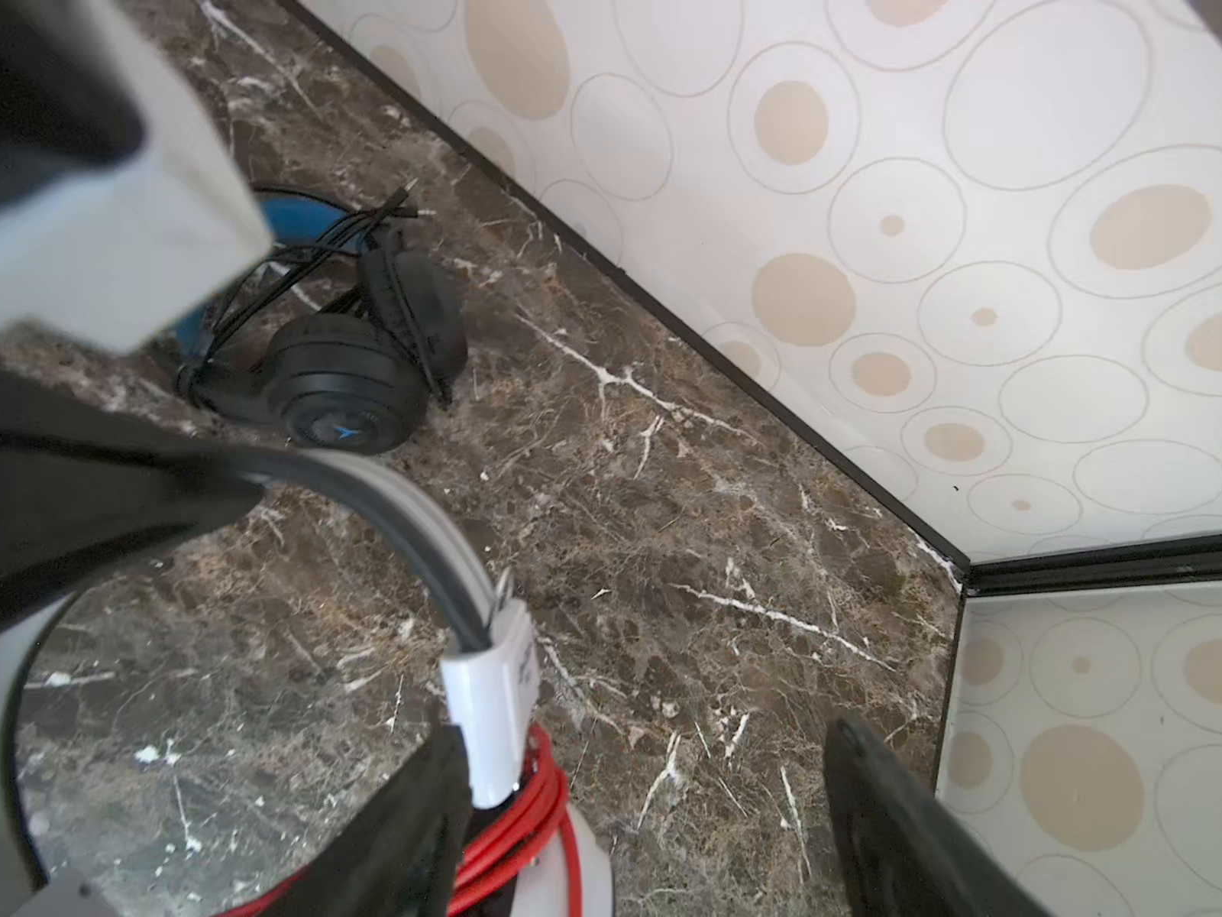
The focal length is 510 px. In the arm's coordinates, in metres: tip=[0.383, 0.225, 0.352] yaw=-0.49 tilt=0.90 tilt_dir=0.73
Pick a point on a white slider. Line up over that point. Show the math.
White slider: pixel (493, 698)
Going straight down, the gripper lands at: (465, 683)
Error right in the picture ~ -0.022 m, after correcting for the viewing angle (in raw pixels, the point is right of the landing spot)
Error up in the picture ~ 0.007 m, after correcting for the viewing angle (in raw pixels, the point is below the landing spot)
Picture right, in the arm's axes = (cos(yaw), sin(yaw)) = (cos(-0.49), sin(-0.49)) = (0.882, -0.471)
Picture up, in the arm's axes = (-sin(yaw), cos(yaw)) = (0.471, 0.882)
Move = error right * picture right + error up * picture up = -0.022 * (0.882, -0.471) + 0.007 * (0.471, 0.882) = (-0.016, 0.017) m
New position = tip + move = (0.383, 0.225) + (-0.016, 0.017) = (0.367, 0.242) m
Distance to move = sqrt((-0.016)**2 + 0.017**2) = 0.023 m
Lined up already (within 0.02 m)? 0.023 >= 0.02, so no
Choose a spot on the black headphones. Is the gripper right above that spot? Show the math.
Black headphones: pixel (350, 373)
Going straight down, the gripper lands at: (465, 683)
Error right in the picture ~ -0.096 m
Error up in the picture ~ 0.171 m
Picture right, in the arm's axes = (cos(yaw), sin(yaw)) = (cos(-0.49), sin(-0.49)) = (0.882, -0.471)
Picture up, in the arm's axes = (-sin(yaw), cos(yaw)) = (0.471, 0.882)
Move = error right * picture right + error up * picture up = -0.096 * (0.882, -0.471) + 0.171 * (0.471, 0.882) = (-0.004, 0.196) m
New position = tip + move = (0.383, 0.225) + (-0.004, 0.196) = (0.379, 0.421) m
Distance to move = sqrt((-0.004)**2 + 0.196**2) = 0.196 m
Lined up (within 0.02 m)? 0.196 >= 0.02, so no
